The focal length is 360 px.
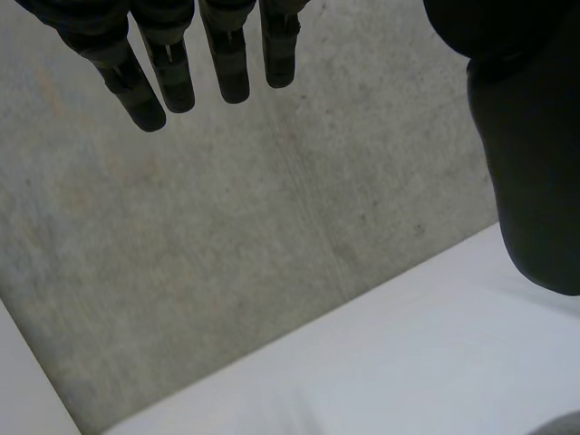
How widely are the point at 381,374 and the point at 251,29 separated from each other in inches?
25.23

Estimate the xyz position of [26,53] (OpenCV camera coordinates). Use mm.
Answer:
(-443, -281, 592)

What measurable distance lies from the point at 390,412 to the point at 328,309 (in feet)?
1.032

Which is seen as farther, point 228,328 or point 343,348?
point 228,328

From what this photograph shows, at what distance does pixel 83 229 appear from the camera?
63.1 centimetres

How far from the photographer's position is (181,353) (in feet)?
2.249

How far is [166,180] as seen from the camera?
0.657 m

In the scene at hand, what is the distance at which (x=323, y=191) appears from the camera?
28.67 inches

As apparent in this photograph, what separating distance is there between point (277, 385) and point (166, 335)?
244 mm

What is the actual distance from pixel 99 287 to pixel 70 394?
0.204 m

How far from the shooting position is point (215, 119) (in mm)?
669

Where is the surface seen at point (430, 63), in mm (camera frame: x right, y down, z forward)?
(299, -337, 760)

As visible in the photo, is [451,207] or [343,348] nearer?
[343,348]

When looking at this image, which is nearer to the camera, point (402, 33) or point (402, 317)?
point (402, 317)

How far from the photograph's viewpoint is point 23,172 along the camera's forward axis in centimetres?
60.3

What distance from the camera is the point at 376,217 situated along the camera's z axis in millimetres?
759

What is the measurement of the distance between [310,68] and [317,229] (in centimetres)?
32.2

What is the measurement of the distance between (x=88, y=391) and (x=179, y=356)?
0.562 ft

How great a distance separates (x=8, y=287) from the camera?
61.0 cm

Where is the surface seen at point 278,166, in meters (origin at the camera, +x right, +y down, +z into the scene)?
(-0.024, -0.107, 0.703)

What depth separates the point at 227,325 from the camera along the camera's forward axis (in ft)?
2.303
